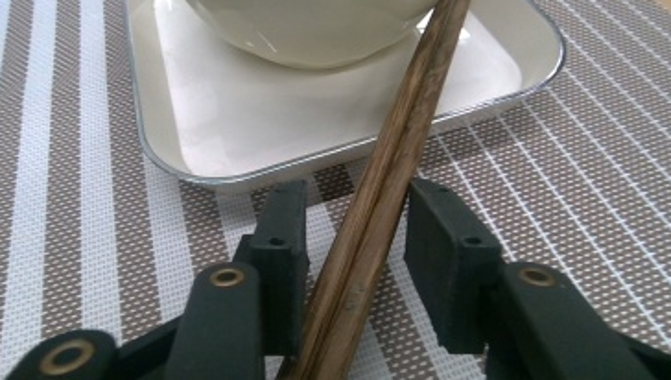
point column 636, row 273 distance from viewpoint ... 12.5 centimetres
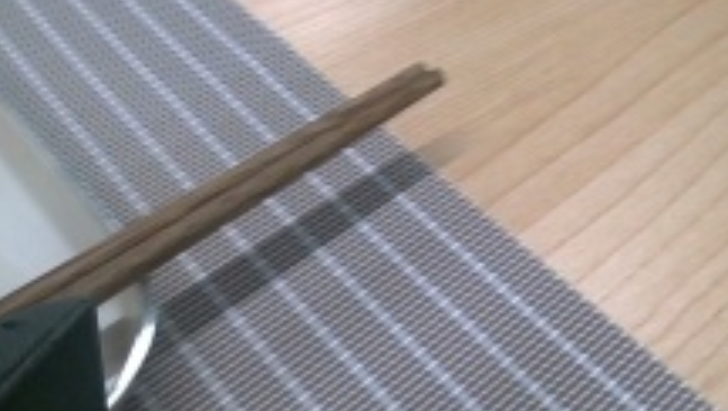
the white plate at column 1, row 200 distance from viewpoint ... 18.7 centimetres
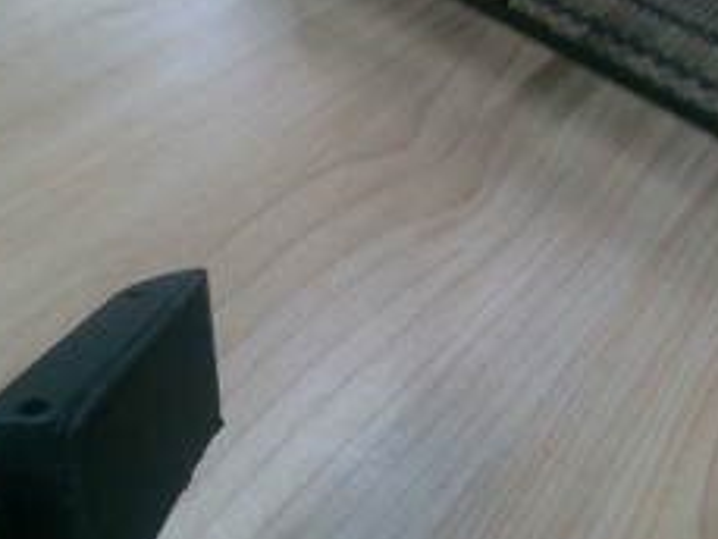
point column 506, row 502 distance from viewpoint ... 14.4 centimetres
